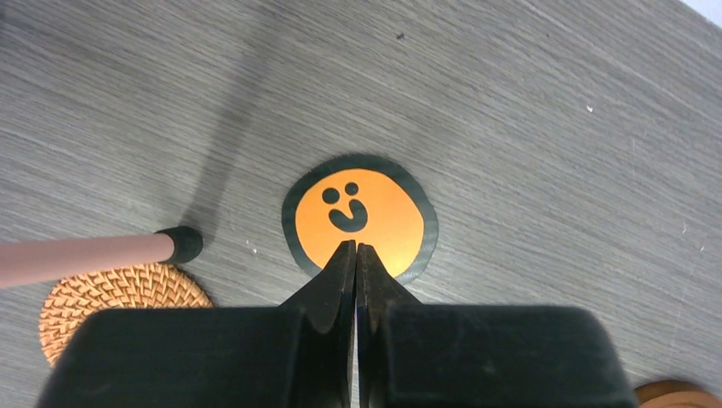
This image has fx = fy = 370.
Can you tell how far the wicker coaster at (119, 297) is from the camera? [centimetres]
20.4 centimetres
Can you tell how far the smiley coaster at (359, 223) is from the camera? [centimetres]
21.2 centimetres
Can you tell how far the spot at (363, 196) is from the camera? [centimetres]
20.8 centimetres
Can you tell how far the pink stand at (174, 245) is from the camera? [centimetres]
18.0 centimetres
